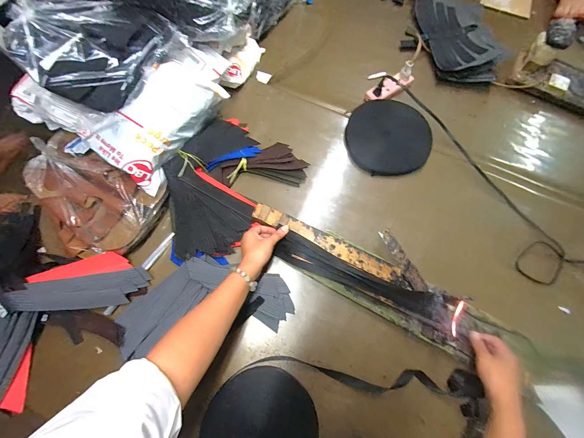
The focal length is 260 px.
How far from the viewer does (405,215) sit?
59.0 centimetres

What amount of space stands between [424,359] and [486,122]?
2.248 feet

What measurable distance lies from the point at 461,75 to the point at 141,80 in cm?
81.1

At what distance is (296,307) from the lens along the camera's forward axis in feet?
1.725

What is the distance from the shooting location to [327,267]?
0.523 meters

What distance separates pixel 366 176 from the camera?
2.120 feet

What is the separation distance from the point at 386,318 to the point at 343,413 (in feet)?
0.620

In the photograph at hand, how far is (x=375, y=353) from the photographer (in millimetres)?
506

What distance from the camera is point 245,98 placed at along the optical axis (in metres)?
0.692

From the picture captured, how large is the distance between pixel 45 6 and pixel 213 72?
0.307m

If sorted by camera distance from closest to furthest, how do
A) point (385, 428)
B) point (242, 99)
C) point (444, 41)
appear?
point (385, 428) < point (242, 99) < point (444, 41)

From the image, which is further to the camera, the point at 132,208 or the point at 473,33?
the point at 473,33

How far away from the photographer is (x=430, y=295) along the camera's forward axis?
493 millimetres

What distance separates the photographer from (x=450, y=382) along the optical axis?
0.489 m

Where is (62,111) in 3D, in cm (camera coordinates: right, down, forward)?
(-43.5, -20.3, 48.8)

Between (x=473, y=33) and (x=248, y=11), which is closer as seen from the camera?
(x=248, y=11)

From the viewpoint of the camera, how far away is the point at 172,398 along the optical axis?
0.264 m

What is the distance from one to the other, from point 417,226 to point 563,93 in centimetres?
58.1

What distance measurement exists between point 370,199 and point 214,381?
503mm

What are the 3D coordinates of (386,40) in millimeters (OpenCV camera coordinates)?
(292, -550, 800)

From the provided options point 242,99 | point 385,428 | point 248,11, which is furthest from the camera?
point 242,99

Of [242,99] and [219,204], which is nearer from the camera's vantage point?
[219,204]

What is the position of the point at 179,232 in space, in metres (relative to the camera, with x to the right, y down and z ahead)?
(-0.241, 0.029, 0.552)
